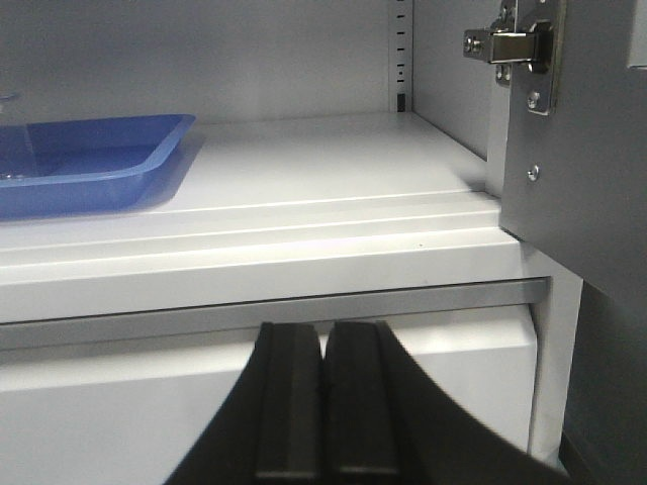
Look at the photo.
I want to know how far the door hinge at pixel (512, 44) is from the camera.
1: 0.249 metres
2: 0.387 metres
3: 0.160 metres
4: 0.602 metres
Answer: 1
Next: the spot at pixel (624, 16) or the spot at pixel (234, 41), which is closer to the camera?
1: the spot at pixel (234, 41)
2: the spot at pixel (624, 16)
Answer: 2
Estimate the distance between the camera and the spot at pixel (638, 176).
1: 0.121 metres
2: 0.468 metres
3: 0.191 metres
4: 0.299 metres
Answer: 3
